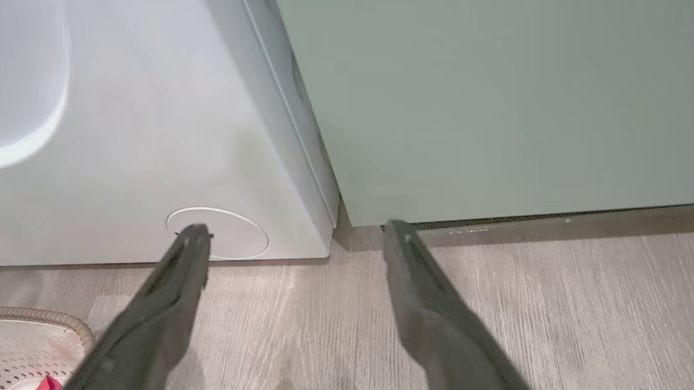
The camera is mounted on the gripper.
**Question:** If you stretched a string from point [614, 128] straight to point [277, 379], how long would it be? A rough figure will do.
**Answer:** Around 369 mm.

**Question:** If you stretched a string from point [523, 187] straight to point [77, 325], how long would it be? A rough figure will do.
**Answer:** Around 399 mm.

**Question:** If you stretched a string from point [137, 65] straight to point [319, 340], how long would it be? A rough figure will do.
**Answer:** Around 326 mm.

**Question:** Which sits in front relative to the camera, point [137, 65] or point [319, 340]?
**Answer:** Point [137, 65].

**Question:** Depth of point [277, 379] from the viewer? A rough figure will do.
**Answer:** Around 442 mm.

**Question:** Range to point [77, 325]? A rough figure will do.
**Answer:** Around 353 mm.

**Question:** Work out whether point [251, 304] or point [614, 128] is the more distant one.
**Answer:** Point [251, 304].

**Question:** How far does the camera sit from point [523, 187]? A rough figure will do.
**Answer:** Around 371 mm.

